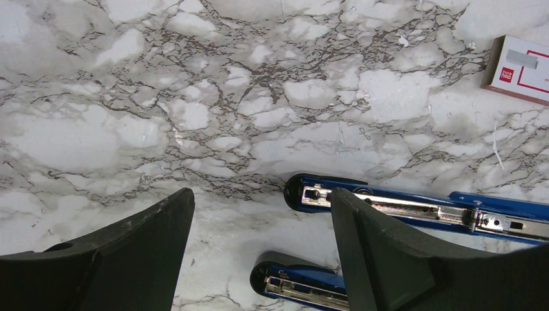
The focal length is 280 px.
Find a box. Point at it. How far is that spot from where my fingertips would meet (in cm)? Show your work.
Where the fingertips would meet: pixel (263, 194), depth ≈ 14.9 cm
Box: pixel (515, 77), depth ≈ 21.2 cm
Ahead = object depth - fingertip depth = 21.2 - 14.9 = 6.3 cm
Right of the fingertips ≈ 18.9 cm
Down from the fingertips ≈ -8.1 cm
Distance = sqrt(ahead^2 + right^2 + down^2) = sqrt(6.3^2 + 18.9^2 + (-8.1)^2) = 21.5 cm
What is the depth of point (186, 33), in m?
0.210
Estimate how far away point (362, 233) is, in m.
0.098
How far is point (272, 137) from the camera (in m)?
0.220
